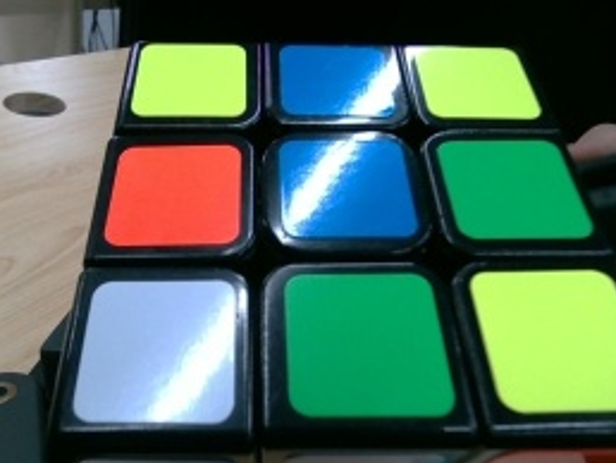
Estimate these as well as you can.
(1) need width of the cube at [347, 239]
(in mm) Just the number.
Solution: 23
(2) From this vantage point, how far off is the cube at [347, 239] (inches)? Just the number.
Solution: 2.8
